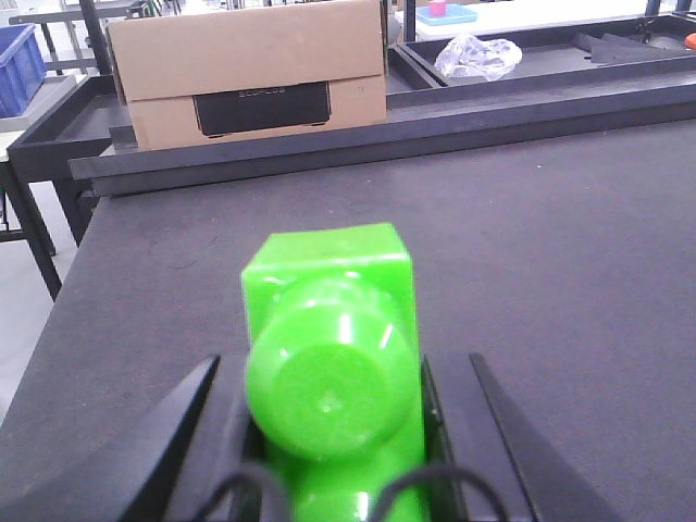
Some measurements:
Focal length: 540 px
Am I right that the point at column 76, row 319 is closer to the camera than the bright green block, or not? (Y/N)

N

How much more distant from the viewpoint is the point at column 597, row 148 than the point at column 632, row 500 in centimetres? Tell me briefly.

About 59.7 cm further away.

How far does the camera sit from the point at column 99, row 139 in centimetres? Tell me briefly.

I'd say 133.1 cm.

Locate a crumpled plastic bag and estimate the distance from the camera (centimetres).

column 473, row 54, 189.7 cm

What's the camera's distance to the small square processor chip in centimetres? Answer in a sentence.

I'd need a view that shows the small square processor chip, and this one doesn't.

